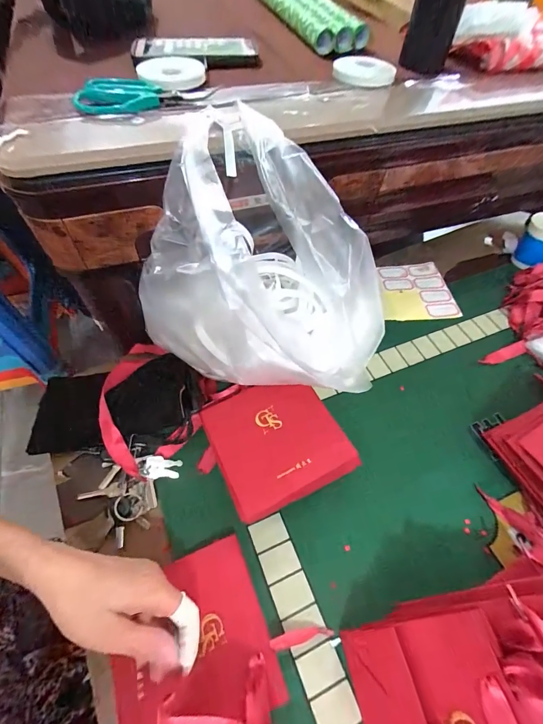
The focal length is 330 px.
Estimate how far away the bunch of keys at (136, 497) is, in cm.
39.5
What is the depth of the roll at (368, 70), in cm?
43.7
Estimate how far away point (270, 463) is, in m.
0.383
